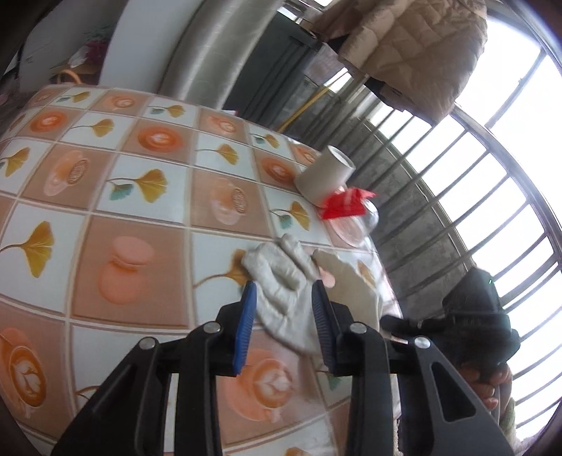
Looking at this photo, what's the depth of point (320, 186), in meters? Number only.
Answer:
0.321
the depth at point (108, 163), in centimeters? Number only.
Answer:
16.9
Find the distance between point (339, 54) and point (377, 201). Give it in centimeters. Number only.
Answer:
77.7
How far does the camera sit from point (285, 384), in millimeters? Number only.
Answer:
150
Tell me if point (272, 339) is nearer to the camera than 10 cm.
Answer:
nope
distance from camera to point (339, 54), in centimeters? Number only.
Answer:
56.5
